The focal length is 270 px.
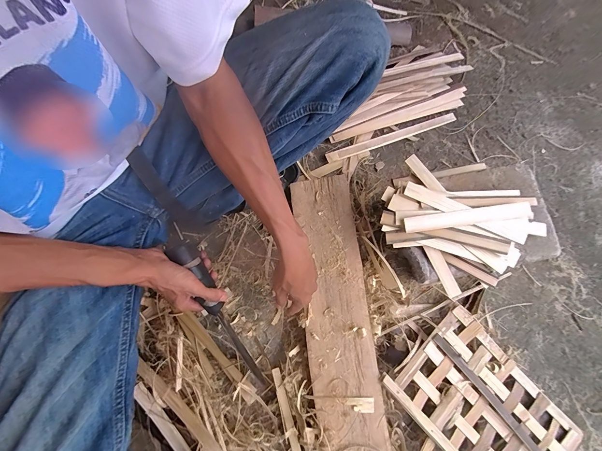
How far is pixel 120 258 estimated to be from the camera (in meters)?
0.359

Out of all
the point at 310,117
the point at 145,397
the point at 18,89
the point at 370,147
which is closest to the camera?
the point at 18,89

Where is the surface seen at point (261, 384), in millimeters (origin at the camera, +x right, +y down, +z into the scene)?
(-81, 322, 556)

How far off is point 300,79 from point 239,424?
1.912ft

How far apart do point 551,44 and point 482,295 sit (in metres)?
0.704

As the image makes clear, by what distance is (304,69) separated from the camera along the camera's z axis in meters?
0.317

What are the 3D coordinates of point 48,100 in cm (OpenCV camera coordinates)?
(-19.3, -9.6, 21.0)

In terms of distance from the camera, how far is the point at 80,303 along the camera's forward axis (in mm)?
360

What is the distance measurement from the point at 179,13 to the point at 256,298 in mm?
493

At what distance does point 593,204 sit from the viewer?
64.1 cm

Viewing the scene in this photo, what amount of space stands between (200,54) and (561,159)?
2.722 ft

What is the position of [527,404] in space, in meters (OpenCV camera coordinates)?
(0.450, 0.355, 0.544)

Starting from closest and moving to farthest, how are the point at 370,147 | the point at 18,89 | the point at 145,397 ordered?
the point at 18,89
the point at 145,397
the point at 370,147

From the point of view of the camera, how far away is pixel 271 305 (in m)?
0.587

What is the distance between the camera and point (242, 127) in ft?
1.050

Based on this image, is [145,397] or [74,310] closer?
[74,310]

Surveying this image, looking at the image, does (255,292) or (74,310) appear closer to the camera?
(74,310)

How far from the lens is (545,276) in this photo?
0.610 m

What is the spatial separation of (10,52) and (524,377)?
0.852m

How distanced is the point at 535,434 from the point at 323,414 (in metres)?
0.416

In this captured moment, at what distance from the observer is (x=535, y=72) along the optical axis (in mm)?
713

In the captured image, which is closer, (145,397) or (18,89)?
(18,89)

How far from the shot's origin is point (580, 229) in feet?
2.070
